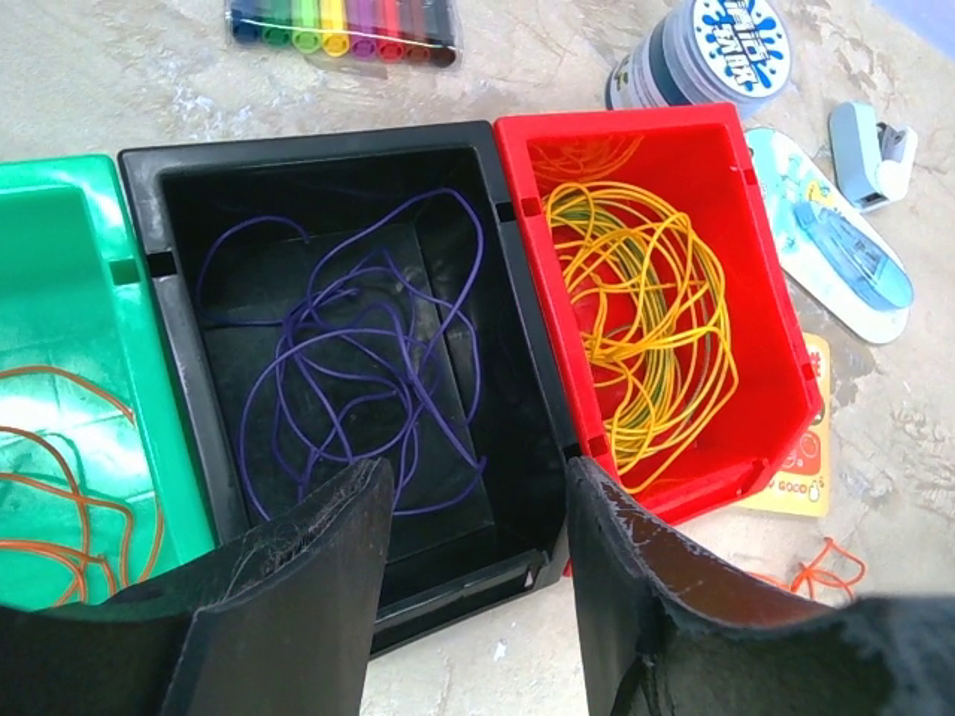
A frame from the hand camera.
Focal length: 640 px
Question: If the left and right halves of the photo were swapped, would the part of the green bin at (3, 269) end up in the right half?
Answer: yes

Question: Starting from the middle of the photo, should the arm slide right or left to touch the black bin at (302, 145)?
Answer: left

